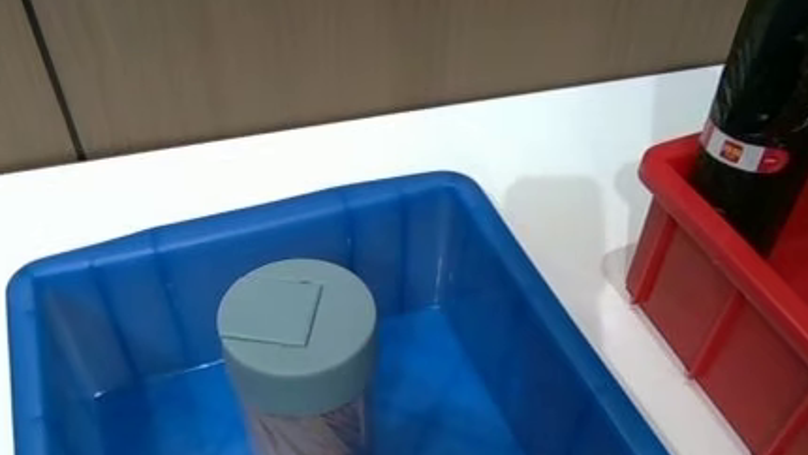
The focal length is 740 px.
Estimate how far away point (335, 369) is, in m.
0.209
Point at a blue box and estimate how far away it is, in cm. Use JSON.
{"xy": [508, 431], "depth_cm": 28.8}
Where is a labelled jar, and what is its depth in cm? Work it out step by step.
Pixel: (295, 318)
Edges: (232, 380), (369, 380)
Size in pixels = 369 − 232 = 137 px
Real size ≈ 4.0 cm
Depth = focal length × real size / size in pixels = 740 × 4.0 / 137 = 21.6 cm
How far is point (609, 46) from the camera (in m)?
0.464
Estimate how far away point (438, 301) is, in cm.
32.8
